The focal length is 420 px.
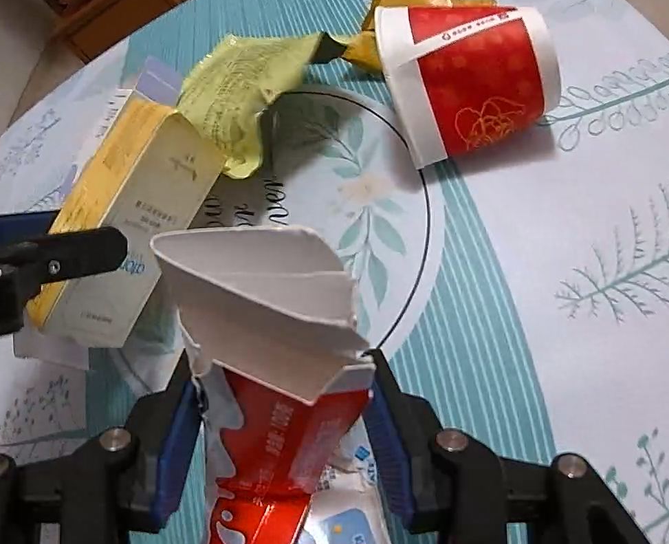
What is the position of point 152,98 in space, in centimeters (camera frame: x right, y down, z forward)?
(-11.4, -11.1, 23.4)

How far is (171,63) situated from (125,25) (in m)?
1.244

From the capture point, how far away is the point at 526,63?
14.7 centimetres

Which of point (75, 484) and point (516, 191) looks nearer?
point (75, 484)

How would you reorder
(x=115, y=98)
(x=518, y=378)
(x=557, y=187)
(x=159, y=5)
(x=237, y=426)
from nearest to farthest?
(x=237, y=426)
(x=518, y=378)
(x=557, y=187)
(x=115, y=98)
(x=159, y=5)

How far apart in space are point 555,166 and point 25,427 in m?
0.345

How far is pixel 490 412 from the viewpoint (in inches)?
5.74

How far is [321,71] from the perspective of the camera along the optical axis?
24.1 centimetres

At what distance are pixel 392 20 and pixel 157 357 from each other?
0.655ft

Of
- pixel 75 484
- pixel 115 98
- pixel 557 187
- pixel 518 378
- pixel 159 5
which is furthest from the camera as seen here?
pixel 159 5

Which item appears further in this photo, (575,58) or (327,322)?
(575,58)

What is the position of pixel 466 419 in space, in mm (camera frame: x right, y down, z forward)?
(51, 56, 147)

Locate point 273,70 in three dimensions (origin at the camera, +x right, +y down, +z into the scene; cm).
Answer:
(-2.9, -10.0, 19.1)

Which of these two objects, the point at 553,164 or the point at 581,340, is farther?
the point at 553,164

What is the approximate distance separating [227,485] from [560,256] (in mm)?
151

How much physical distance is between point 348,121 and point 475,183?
79mm

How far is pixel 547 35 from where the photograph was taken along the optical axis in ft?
0.462

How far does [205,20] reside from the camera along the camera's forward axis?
321 mm

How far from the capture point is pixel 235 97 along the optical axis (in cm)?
20.0

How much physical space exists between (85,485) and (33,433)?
222mm

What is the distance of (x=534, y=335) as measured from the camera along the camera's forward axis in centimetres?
15.1

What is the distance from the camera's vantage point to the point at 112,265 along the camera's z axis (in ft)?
0.501

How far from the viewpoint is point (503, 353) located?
153 mm
